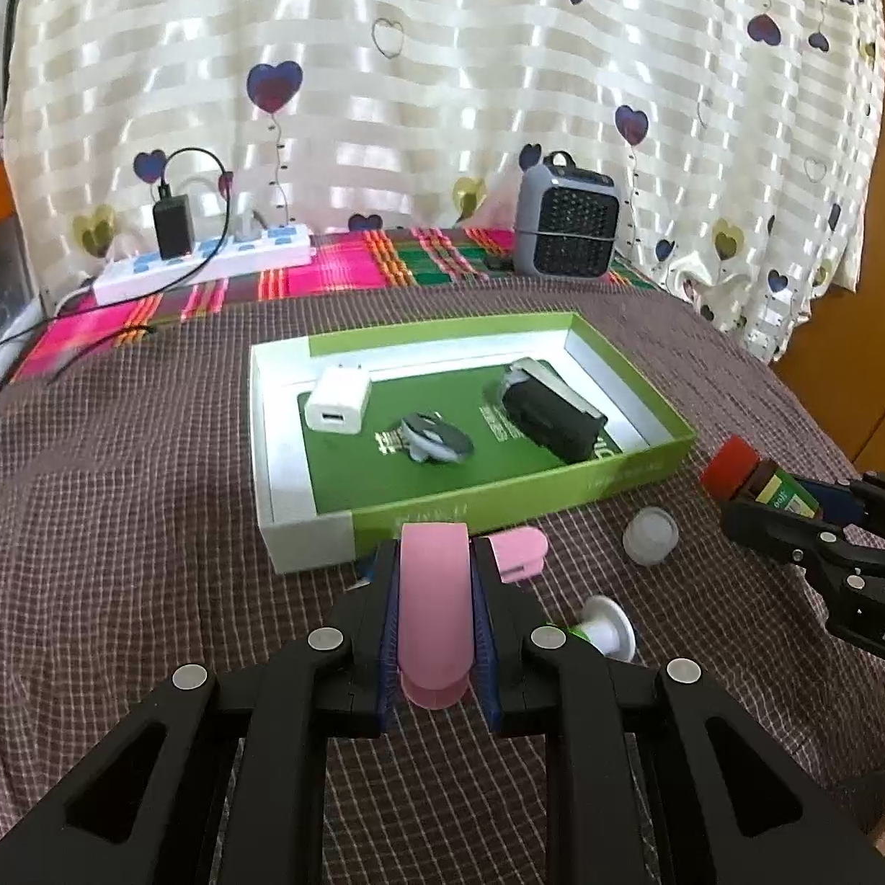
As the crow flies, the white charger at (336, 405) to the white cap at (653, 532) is 18.3 cm.
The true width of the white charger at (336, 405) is 3.4 cm.
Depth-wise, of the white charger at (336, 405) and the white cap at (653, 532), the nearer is the white cap.
